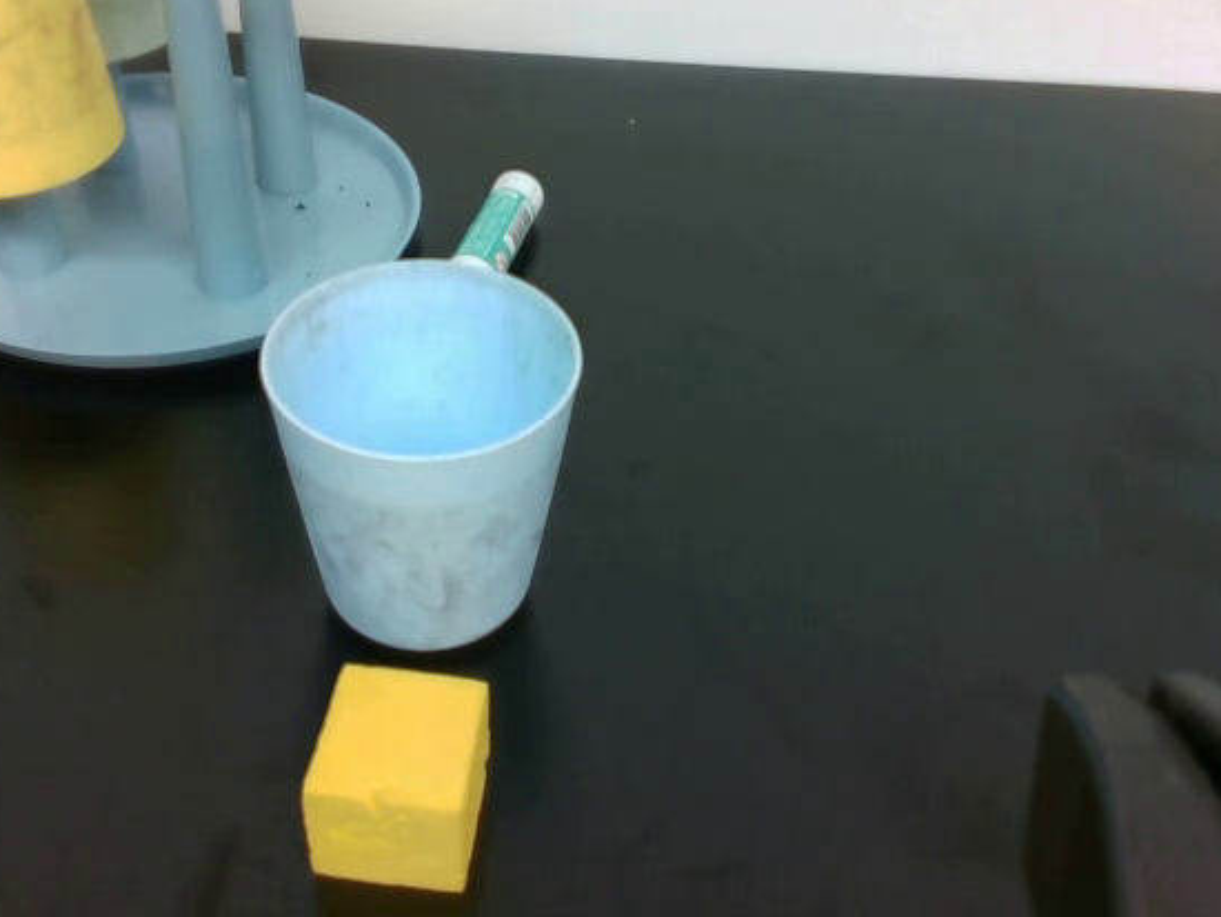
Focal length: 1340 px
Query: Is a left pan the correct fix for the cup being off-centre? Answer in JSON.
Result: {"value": "yes"}
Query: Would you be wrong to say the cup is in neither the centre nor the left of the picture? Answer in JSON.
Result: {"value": "yes"}
